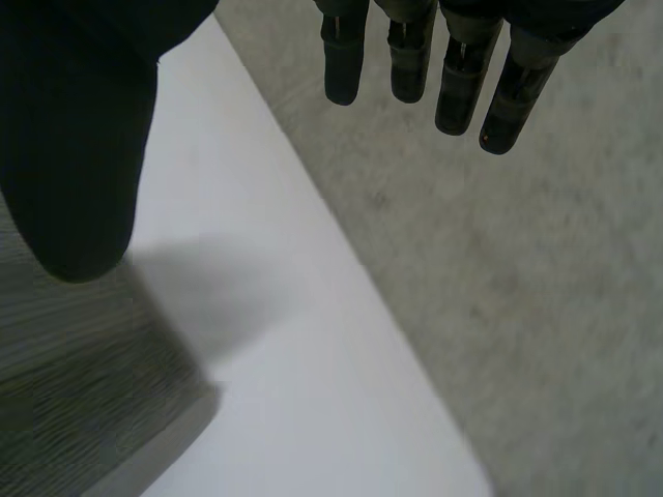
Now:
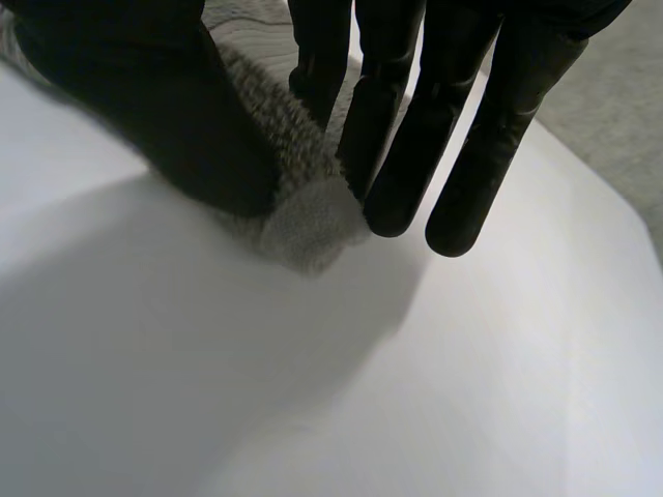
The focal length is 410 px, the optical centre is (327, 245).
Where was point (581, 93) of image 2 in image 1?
[469, 369]
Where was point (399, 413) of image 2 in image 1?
out of view
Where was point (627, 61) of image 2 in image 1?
[509, 359]
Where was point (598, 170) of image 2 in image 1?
[469, 439]
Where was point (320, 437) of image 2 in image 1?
out of view
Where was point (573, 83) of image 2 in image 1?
[464, 357]
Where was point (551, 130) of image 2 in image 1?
[437, 389]
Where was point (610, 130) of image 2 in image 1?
[485, 410]
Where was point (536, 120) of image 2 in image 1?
[426, 379]
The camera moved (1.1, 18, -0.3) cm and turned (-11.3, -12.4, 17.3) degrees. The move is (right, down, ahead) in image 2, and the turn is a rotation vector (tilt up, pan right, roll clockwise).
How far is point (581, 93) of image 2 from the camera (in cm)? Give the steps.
Same point in image 1: (469, 369)
Lens distortion: small
Corrected for the turn = (469, 369) rotated by (11.3, 12.4, -17.3) degrees = (593, 230)
Disparity in y = 230 - 93 = 137 px
Pixels from centre = 230 - 245 = -15 px
Depth = (focal length * move down - pixels from centre * move ahead) / disparity = (410 * 18 - (-15) * (-0.3)) / 137 = (7380 - 4.5) / 137 = 7375.5 / 137 = 53.8 cm
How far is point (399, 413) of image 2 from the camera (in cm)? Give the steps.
Same point in image 1: out of view, so can't triangulate
Depth: about 18.2 cm
